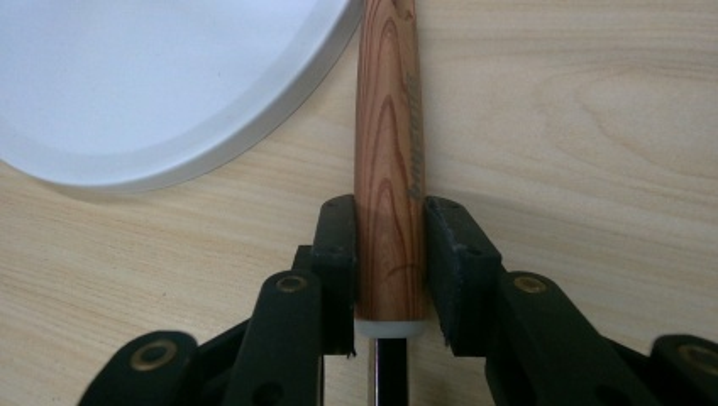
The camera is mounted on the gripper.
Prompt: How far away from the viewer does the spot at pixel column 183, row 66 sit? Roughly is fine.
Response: Estimated at 0.14 metres.

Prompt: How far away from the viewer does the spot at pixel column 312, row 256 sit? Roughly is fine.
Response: Estimated at 0.07 metres.

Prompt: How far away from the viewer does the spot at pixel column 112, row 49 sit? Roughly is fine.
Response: Estimated at 0.15 metres.

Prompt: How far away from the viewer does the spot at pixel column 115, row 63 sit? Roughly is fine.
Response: Estimated at 0.15 metres.

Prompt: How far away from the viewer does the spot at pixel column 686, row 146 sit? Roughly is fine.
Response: Estimated at 0.11 metres.

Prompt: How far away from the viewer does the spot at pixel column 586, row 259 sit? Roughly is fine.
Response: Estimated at 0.11 metres.

